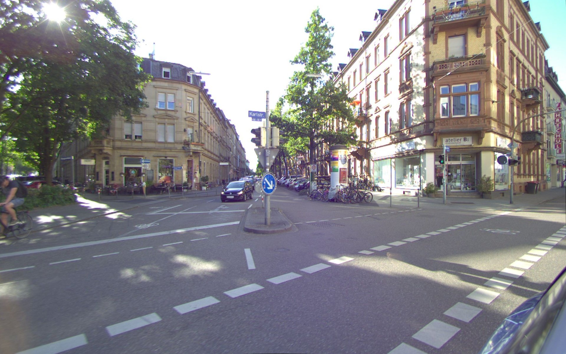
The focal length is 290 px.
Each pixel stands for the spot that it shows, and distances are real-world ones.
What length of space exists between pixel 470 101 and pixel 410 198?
7.50m

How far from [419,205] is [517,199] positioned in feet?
27.0

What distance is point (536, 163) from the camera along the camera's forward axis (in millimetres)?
30874

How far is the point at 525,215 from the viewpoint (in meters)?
11.4

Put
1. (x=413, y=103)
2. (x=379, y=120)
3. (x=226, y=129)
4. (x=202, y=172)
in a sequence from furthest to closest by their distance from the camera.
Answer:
(x=226, y=129)
(x=202, y=172)
(x=379, y=120)
(x=413, y=103)

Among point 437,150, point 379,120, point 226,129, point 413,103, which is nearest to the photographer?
point 437,150

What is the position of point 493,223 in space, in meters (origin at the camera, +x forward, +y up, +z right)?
(9.41, -1.54, 6.88)

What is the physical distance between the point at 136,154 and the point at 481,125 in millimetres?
31783

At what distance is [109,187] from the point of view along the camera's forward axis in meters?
29.1

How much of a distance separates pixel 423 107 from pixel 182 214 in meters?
19.0

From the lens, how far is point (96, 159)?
32.2 m

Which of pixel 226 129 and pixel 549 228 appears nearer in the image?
pixel 549 228

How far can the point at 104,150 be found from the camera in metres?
30.8

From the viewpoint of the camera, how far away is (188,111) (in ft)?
115

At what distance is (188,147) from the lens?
34013 mm

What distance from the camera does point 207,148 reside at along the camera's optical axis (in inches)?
1738

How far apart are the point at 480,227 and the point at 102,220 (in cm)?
1340

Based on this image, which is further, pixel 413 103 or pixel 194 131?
pixel 194 131

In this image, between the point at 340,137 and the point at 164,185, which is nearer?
the point at 340,137

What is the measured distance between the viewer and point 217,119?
55346 mm

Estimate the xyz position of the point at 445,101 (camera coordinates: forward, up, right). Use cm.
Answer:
(2176, 516, 1238)

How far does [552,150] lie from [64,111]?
53.4 m

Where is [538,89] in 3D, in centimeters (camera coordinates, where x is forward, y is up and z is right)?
(2690, 742, 2385)
